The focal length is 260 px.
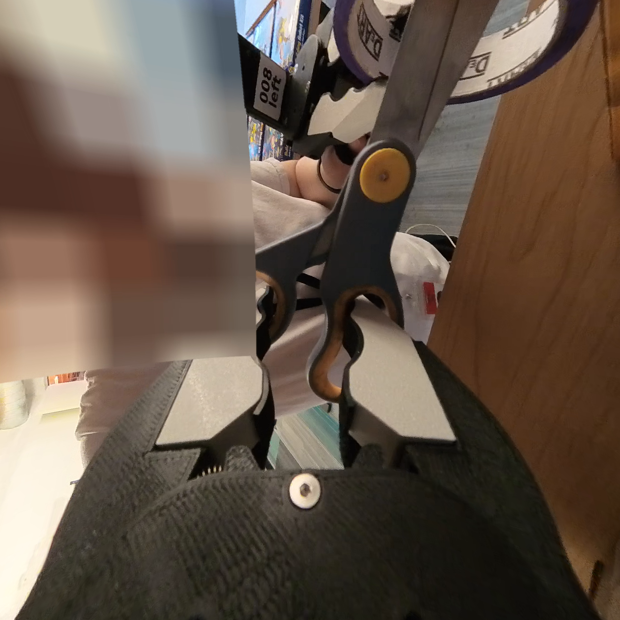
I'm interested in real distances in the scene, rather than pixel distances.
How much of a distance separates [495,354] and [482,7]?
0.209 m

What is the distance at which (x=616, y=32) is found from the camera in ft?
0.432

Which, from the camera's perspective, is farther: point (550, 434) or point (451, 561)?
point (550, 434)

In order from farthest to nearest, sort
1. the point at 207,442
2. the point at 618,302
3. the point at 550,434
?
the point at 550,434
the point at 618,302
the point at 207,442

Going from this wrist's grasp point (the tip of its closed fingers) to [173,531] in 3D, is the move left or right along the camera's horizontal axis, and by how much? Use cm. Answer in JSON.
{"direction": "left", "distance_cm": 2.2}

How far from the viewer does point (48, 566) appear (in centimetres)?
4.4

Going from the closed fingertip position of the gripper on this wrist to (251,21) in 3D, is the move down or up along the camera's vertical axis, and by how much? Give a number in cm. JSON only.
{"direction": "up", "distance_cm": 181.5}

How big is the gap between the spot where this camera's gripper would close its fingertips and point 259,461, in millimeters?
318

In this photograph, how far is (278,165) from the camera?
42.8cm

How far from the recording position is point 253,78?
218 mm

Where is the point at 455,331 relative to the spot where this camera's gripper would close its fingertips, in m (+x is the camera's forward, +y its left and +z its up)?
(0.082, -0.134, -0.033)

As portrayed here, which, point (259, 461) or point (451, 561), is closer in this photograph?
point (451, 561)

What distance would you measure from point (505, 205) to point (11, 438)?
4.698 metres

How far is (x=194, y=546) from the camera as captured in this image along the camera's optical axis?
0.142 ft

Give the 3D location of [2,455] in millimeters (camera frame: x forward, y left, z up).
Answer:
(2720, 3220, -1525)

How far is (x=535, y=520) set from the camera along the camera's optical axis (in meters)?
0.049

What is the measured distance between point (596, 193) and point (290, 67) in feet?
5.294

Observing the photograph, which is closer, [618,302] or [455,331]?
[618,302]

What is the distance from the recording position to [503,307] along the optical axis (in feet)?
0.677

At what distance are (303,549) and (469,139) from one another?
1.717m

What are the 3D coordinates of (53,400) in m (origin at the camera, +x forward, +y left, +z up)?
(3.650, 3.600, -1.271)

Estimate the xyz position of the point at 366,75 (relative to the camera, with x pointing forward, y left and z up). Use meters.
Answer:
(0.139, -0.030, 0.125)

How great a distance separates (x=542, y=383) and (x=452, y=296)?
0.295 feet

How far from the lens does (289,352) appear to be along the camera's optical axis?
401 mm

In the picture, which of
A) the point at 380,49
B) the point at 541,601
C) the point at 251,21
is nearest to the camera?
the point at 541,601

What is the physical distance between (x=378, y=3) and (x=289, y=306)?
178 millimetres

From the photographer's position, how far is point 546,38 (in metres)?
0.101
